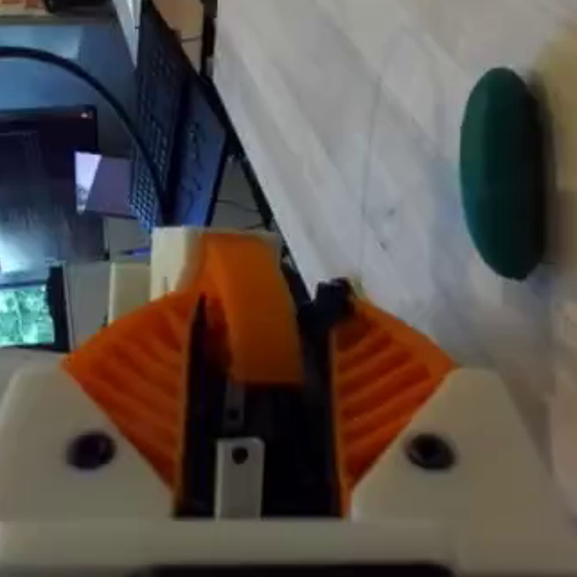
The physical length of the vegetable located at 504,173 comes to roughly 0.09 m.
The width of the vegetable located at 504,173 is 0.04 m.
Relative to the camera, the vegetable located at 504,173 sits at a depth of 0.27 m.
